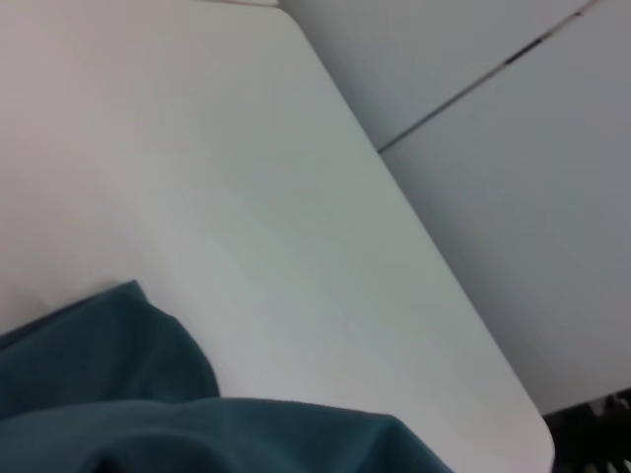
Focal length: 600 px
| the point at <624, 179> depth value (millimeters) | 631 |
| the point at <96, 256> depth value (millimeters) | 355 |
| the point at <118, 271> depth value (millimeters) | 362 |
